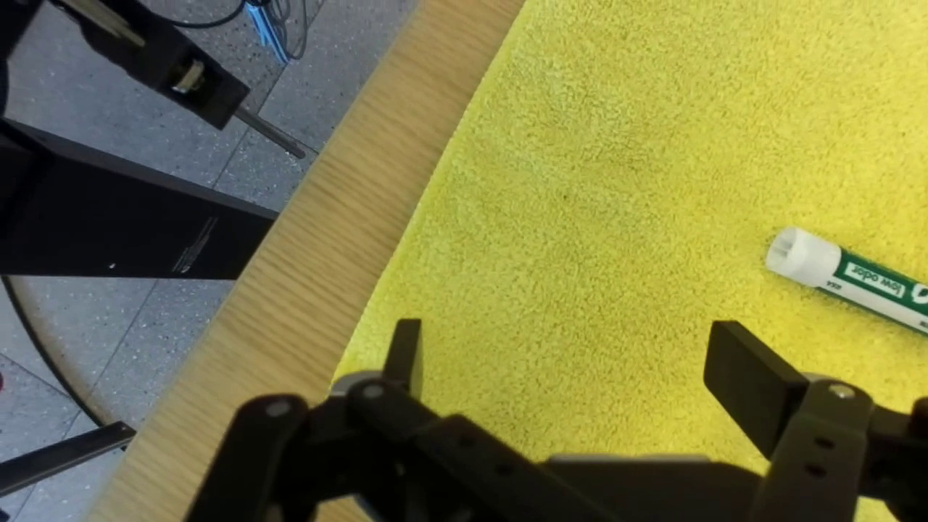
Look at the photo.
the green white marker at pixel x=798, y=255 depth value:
19.4 cm.
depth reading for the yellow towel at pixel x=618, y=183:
21.1 cm.
